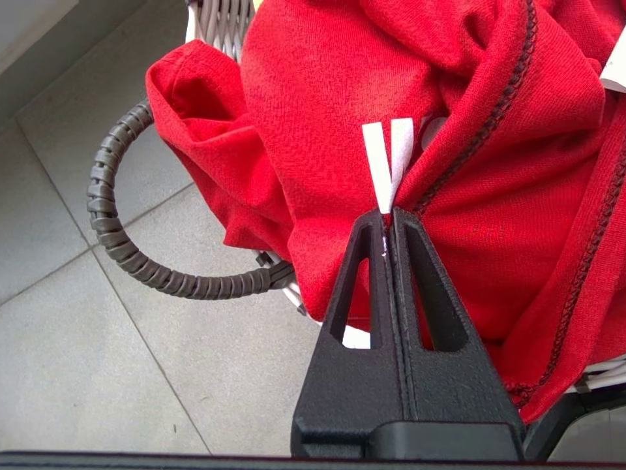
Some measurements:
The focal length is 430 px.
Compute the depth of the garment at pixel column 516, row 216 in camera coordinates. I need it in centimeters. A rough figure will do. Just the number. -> 12
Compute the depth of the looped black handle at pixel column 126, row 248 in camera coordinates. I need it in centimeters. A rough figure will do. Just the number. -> 21
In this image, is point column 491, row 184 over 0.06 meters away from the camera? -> yep
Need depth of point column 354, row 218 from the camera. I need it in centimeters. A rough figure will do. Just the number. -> 13
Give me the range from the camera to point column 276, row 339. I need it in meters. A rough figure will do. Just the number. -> 0.66
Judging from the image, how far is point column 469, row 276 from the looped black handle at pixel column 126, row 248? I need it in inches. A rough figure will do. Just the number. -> 6
